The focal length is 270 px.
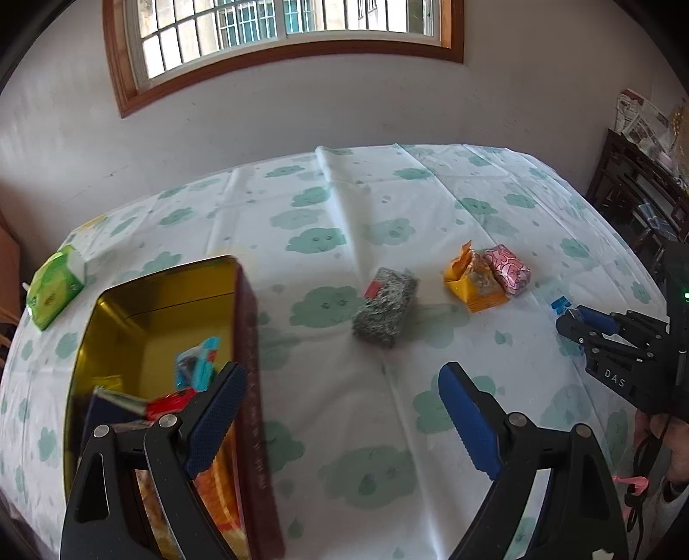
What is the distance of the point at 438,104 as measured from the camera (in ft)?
3.04

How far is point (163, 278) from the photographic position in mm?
206

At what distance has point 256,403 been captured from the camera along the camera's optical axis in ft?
0.54

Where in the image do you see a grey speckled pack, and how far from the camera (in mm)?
[385,305], 196 mm

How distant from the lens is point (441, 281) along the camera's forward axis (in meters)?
0.24

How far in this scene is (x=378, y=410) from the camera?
171mm

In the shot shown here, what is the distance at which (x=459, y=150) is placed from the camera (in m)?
0.48

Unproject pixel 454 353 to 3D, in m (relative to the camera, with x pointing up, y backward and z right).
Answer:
(-0.048, -0.195, 0.089)

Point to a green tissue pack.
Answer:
(53, 287)

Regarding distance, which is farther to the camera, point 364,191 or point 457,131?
point 457,131

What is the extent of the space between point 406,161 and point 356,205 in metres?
0.19

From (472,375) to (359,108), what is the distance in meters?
1.12

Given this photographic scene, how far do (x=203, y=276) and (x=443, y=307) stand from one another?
0.22 metres

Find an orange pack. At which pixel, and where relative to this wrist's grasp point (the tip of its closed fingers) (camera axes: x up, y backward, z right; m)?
(474, 279), offset (0.046, -0.077, 0.112)

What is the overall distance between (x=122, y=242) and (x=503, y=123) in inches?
62.76

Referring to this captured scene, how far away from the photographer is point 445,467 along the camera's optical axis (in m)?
0.14

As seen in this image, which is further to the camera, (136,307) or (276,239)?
(276,239)

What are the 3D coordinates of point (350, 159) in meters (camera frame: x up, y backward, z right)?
(0.241, -0.435, 0.013)

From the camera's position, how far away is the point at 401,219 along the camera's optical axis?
30.8 centimetres

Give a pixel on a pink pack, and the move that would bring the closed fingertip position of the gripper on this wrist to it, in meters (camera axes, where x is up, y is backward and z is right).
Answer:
(508,269), offset (0.058, -0.086, 0.157)

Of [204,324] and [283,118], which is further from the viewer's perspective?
[283,118]
